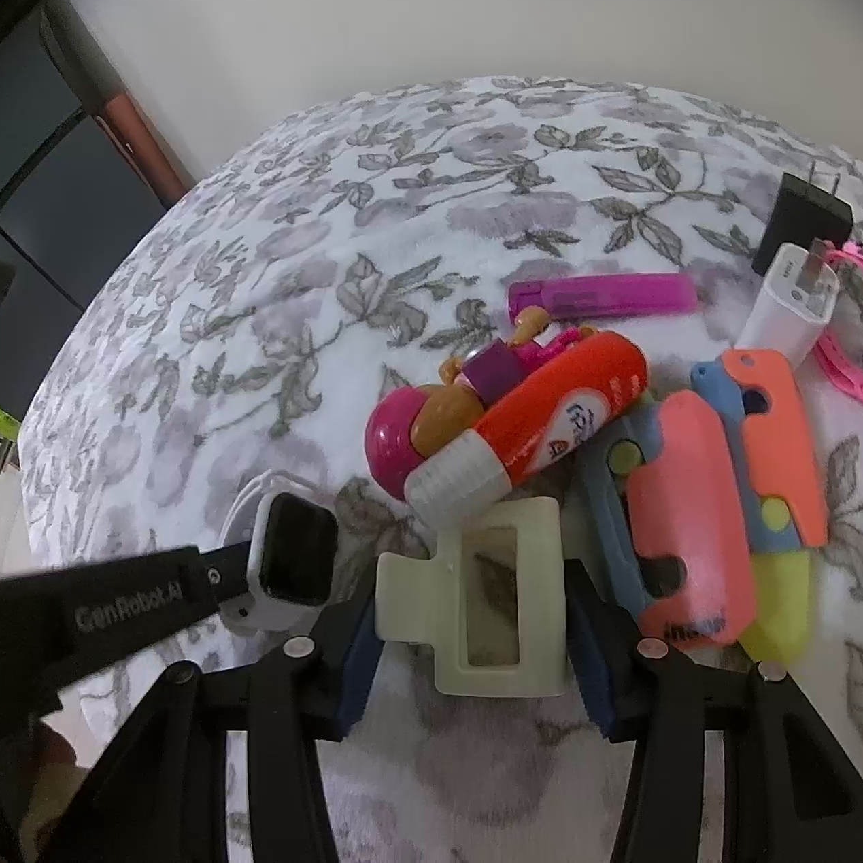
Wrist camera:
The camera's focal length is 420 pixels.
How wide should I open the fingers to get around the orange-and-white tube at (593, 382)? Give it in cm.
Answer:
Approximately 2.2 cm
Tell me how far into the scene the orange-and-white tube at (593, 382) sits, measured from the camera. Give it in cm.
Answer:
Approximately 10.8 cm
